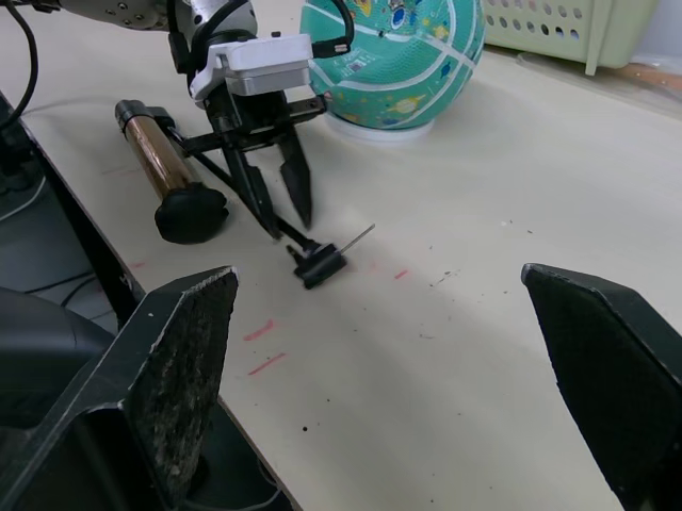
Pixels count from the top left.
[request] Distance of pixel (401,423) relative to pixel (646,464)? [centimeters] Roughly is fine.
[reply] about 16 cm
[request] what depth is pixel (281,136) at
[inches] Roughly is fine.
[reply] about 12 in
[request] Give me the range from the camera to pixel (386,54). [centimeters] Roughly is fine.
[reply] about 33 cm
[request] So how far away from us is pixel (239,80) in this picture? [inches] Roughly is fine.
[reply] about 9 in
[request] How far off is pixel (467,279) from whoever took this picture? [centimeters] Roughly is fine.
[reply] about 28 cm
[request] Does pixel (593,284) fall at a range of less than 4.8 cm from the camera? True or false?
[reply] false
